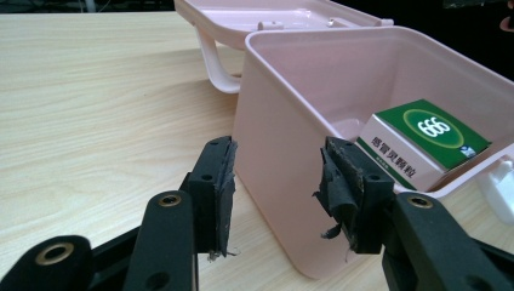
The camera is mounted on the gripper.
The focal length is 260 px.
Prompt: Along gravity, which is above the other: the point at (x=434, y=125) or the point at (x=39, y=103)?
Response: the point at (x=434, y=125)

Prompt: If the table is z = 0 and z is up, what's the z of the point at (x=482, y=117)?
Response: around 9.1 centimeters

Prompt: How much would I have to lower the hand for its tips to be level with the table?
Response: around 12.2 centimeters

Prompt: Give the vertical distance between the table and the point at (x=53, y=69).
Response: around 0.0 centimeters

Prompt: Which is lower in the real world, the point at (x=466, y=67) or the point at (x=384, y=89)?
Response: the point at (x=384, y=89)

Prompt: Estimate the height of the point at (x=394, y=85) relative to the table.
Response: around 6.9 centimeters

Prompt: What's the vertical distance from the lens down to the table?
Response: around 20.4 centimeters

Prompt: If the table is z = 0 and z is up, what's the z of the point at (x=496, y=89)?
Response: around 11.7 centimeters

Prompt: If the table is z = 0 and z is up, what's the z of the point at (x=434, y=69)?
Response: around 10.6 centimeters

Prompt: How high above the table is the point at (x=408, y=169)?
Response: around 6.0 centimeters

